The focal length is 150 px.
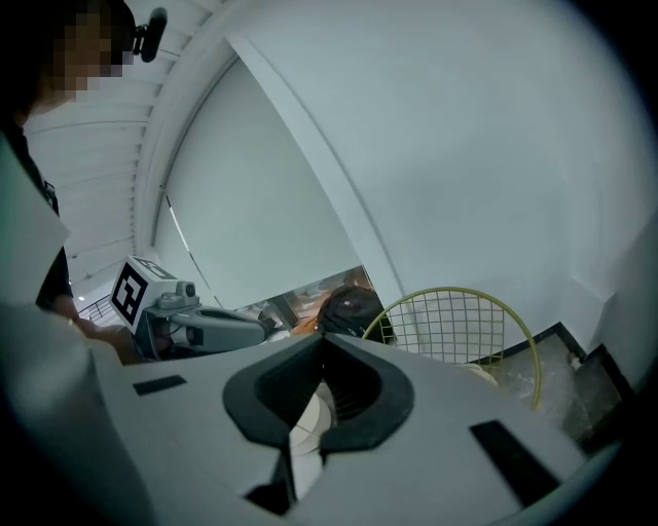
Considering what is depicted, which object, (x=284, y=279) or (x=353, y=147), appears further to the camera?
(x=284, y=279)

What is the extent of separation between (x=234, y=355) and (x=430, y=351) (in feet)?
2.744

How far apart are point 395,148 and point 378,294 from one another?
545mm

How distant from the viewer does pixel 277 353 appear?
73 mm

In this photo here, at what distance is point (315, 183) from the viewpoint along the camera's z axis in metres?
0.755

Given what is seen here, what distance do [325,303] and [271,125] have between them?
1.063 m

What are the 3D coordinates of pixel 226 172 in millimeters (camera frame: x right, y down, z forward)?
(-697, -606, 915)

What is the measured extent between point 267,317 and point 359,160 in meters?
1.527

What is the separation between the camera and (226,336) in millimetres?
137

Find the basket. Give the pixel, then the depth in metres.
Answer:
(462,324), 0.510 metres

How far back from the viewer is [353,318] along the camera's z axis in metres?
0.701

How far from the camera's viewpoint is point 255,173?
2.775 ft

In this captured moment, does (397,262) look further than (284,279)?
No

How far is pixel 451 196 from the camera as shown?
16.44 inches

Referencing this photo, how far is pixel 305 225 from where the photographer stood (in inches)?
33.64

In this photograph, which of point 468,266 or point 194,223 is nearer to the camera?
point 468,266

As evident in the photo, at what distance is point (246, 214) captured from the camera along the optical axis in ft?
3.205

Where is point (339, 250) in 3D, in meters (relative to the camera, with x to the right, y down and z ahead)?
(0.079, -0.040, 0.836)
